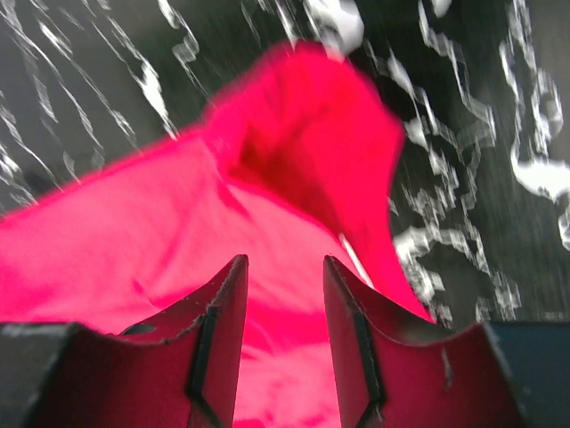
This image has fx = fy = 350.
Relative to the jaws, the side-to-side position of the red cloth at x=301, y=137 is 0.009 m to the right.
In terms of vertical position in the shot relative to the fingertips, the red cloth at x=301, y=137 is further up.
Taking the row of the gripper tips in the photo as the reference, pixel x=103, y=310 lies below it.
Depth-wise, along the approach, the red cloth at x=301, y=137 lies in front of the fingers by 0.082 m.
